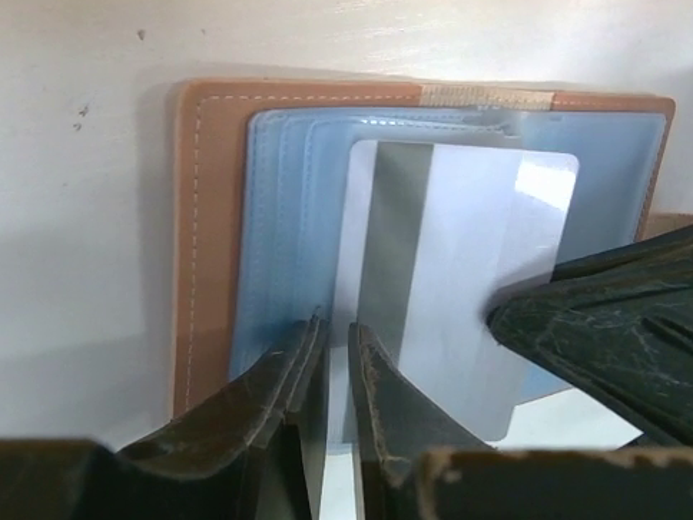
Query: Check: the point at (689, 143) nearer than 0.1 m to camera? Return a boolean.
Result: False
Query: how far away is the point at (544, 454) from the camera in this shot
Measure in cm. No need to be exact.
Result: Its depth is about 3 cm.
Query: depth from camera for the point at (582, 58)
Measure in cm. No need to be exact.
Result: 17 cm from the camera.
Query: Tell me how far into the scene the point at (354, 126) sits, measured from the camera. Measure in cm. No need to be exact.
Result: Somewhere near 14 cm.
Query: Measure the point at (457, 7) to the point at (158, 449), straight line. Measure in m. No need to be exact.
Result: Around 0.12 m.
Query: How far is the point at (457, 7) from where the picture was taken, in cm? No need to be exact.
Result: About 14 cm from the camera.
